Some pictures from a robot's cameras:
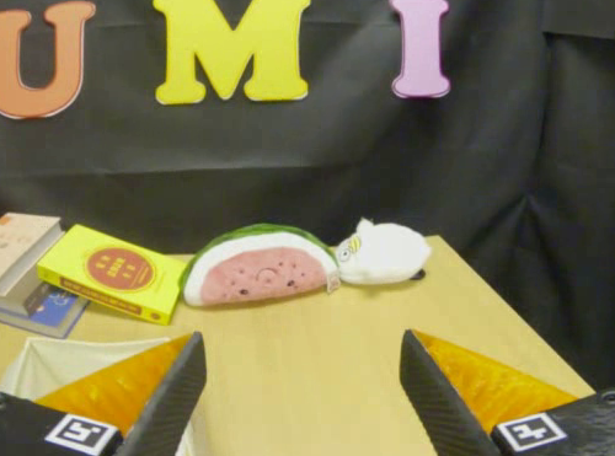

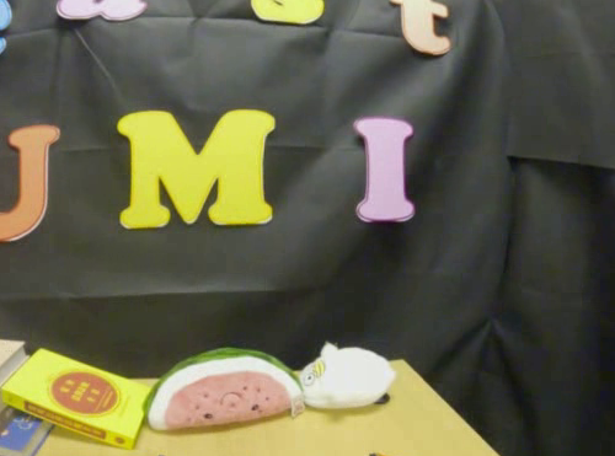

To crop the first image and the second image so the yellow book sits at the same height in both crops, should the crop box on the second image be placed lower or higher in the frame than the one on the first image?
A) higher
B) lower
B)
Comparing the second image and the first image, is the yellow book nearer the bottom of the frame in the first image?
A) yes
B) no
B)
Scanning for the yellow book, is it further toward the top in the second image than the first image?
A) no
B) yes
A)
